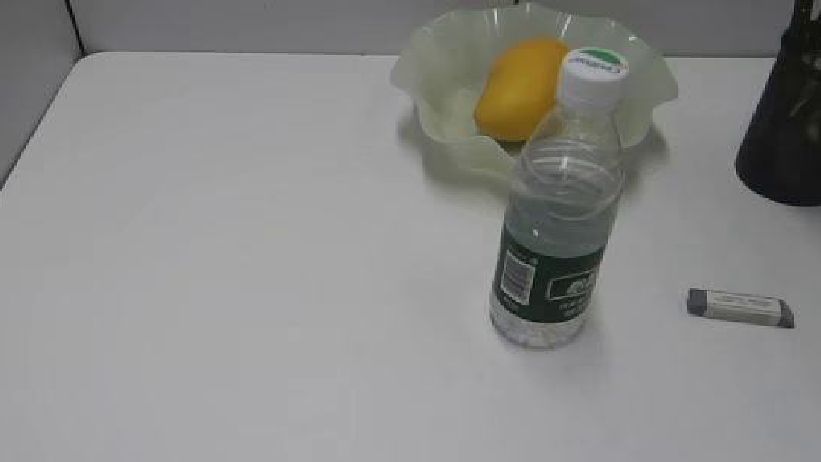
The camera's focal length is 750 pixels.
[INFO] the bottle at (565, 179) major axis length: 171 mm
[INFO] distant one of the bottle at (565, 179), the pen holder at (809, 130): The pen holder
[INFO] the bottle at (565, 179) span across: 55 mm
